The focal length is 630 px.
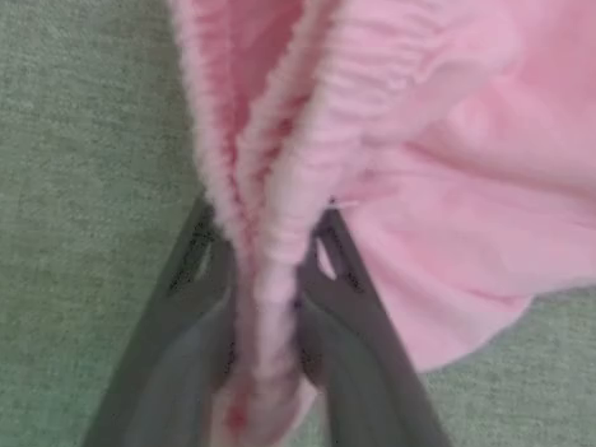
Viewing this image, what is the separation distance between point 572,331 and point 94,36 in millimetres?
121

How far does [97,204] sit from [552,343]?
0.103 m

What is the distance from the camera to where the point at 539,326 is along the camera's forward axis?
0.475ft

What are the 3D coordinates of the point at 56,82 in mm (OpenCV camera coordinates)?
(-45, -26, 110)

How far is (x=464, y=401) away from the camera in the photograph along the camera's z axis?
0.139 m

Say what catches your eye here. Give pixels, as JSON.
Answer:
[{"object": "gathered elastic waistband", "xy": [345, 14]}]

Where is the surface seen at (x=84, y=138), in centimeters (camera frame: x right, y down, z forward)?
(-4.0, -1.6, 11.1)

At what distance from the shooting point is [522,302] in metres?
0.139

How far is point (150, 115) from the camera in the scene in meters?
0.115

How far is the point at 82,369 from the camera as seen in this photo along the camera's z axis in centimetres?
11.3

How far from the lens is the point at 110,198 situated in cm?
11.3

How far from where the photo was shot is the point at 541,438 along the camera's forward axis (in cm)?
14.7

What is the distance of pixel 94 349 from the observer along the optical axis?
114 millimetres
